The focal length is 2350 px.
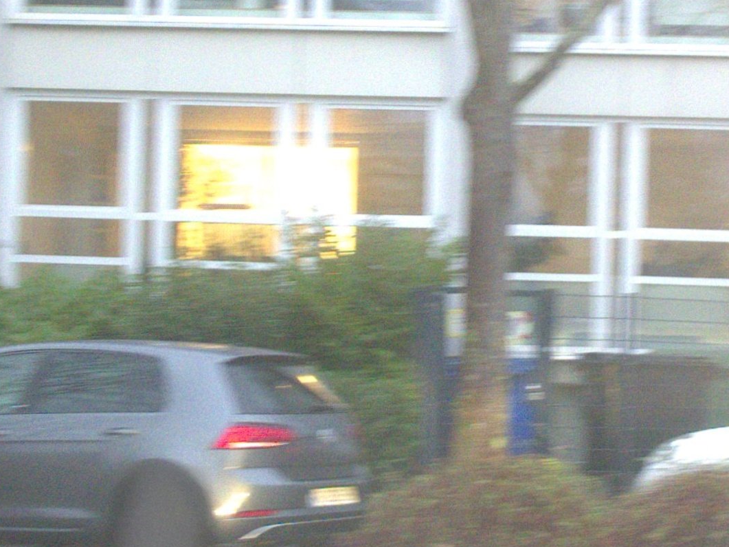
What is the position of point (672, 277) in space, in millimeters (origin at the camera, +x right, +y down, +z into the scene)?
(3736, 57, 28541)

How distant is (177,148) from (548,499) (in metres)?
17.4

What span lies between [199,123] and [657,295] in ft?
19.5

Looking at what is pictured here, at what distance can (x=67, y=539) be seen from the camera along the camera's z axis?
14516 mm

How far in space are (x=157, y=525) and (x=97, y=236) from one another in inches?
666

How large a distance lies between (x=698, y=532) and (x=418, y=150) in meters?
17.5

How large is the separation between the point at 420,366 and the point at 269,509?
7.82 m

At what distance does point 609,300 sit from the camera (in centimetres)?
2865

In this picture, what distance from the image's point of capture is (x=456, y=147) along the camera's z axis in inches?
1070

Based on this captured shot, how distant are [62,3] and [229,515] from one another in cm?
1506

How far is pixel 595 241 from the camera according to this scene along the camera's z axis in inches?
1130

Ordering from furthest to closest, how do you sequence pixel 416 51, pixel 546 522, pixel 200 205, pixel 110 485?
pixel 200 205 → pixel 416 51 → pixel 546 522 → pixel 110 485

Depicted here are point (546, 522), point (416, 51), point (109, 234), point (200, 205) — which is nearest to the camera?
point (546, 522)

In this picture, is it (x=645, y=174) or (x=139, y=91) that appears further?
(x=645, y=174)

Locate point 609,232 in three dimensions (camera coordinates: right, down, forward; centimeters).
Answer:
(298, -50, 2864)

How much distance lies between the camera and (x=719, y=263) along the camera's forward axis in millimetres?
28531

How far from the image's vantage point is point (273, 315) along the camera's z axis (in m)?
21.4

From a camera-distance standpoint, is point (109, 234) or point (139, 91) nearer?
point (139, 91)

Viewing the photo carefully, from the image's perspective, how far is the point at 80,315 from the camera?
24631mm

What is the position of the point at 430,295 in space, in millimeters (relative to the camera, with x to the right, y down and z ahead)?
(624, 203, 22327)

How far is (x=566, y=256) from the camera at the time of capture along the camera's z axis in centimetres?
2882

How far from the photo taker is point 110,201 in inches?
1086

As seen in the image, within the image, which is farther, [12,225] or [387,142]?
[387,142]
